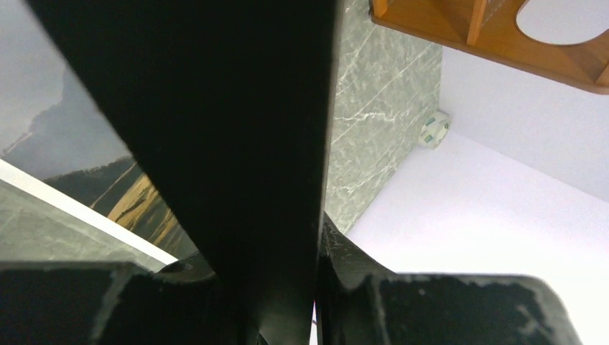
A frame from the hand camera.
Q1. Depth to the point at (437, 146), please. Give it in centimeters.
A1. about 98.0 cm

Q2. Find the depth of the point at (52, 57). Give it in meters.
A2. about 0.218 m

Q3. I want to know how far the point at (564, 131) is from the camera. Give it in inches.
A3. about 26.9 in

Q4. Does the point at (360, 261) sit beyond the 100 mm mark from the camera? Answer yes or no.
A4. no

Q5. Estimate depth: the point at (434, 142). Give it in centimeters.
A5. about 92.6 cm

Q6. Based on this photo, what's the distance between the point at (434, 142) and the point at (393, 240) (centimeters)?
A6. about 31.6 cm

